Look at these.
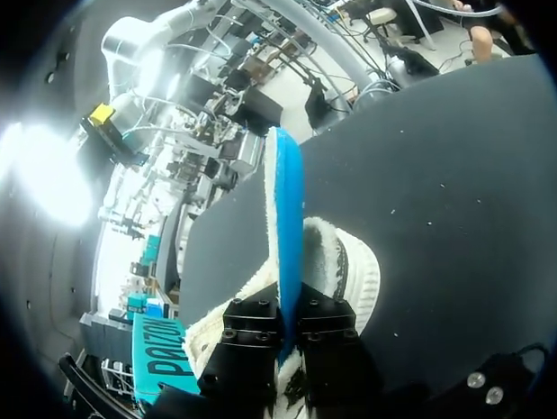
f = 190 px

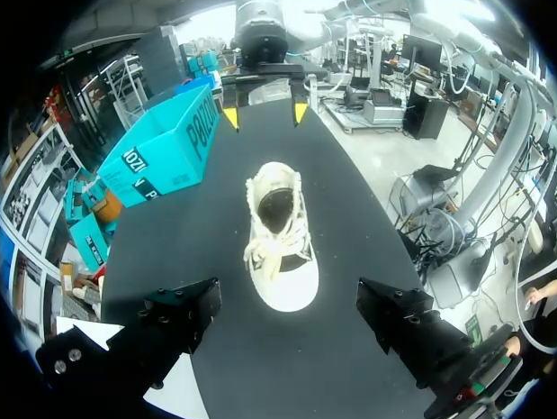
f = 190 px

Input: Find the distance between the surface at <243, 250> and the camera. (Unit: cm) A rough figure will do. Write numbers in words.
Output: thirty-two centimetres
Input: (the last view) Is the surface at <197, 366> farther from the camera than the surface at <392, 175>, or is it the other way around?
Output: the surface at <392, 175>
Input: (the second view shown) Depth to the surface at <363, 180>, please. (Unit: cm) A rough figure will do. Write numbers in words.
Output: thirty-eight centimetres
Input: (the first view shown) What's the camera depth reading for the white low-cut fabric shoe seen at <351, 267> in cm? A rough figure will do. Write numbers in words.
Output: eleven centimetres
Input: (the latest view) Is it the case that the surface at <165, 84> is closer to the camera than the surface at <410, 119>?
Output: yes
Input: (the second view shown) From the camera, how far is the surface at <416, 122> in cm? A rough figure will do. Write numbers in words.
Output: one hundred fifty-two centimetres
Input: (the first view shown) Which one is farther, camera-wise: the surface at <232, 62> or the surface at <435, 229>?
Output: the surface at <232, 62>
